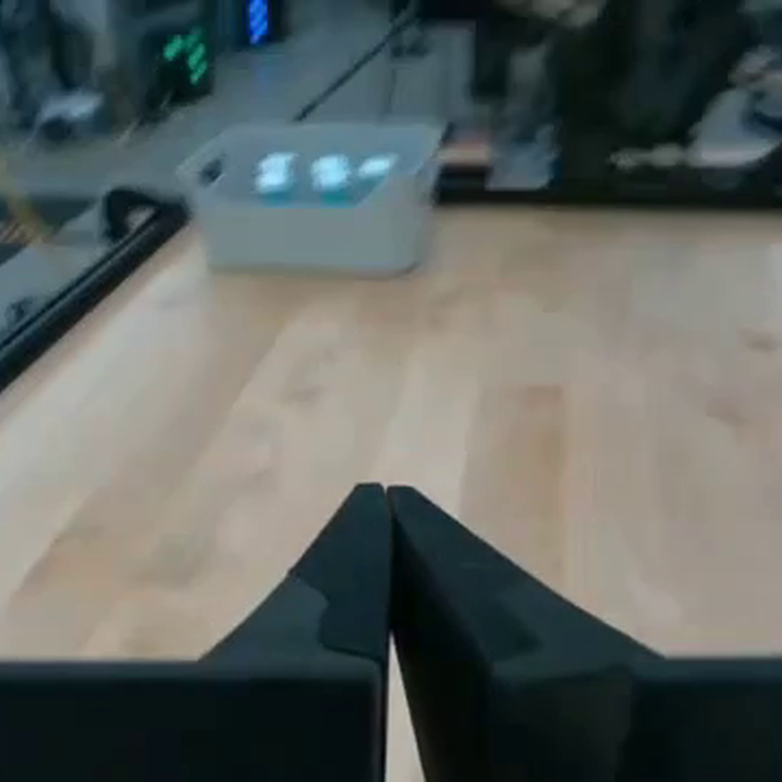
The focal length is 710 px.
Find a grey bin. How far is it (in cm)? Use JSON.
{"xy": [298, 235], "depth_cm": 54.0}
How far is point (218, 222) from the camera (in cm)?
55.2
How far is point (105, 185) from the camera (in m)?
3.480
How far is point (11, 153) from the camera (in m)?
4.083
